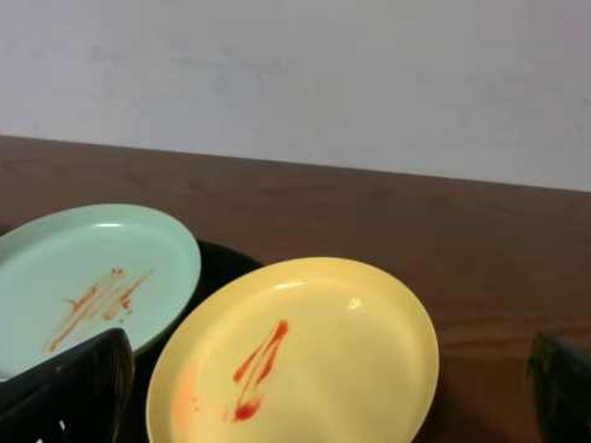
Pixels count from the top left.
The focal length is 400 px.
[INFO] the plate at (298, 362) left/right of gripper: left
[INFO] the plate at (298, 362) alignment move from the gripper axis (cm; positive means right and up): [-1.8, -12.9]
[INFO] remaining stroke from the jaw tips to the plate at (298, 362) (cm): 13.4
